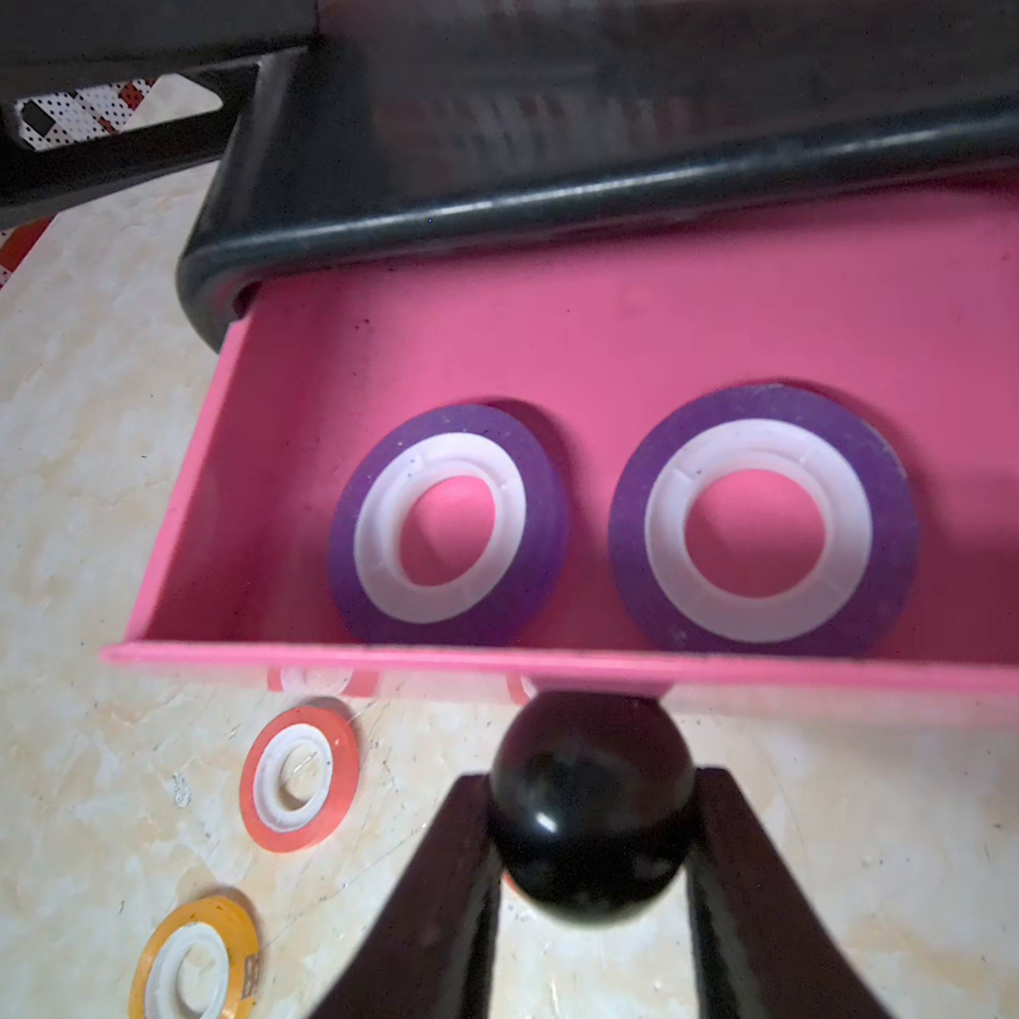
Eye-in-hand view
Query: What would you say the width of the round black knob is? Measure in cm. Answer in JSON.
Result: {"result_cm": 2.7}
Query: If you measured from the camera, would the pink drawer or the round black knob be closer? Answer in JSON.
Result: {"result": "round black knob"}
